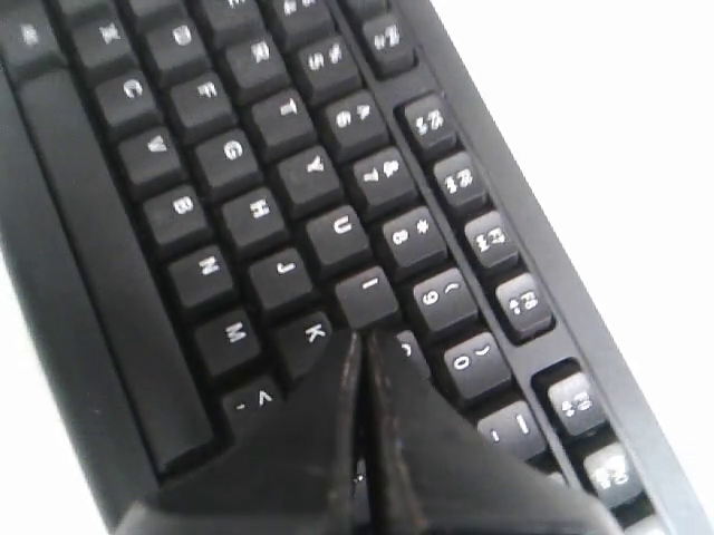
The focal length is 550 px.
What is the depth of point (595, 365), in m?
0.148
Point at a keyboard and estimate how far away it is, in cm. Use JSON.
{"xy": [241, 178], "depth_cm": 15.3}
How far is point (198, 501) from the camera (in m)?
0.054
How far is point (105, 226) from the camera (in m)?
0.151
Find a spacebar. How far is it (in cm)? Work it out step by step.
Pixel: (147, 351)
Opposite edges: (42, 76), (186, 453)
Size in the image = sqrt((186 - 42)**2 + (453 - 76)**2) = 404 px
Actual size ~ 11.3 cm
Depth = focal length * actual size / size in the image = 550 * 11.3 / 404 = 15.4 cm
